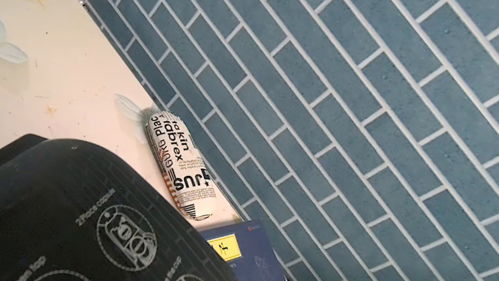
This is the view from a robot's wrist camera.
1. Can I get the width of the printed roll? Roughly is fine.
Roughly 6 cm.
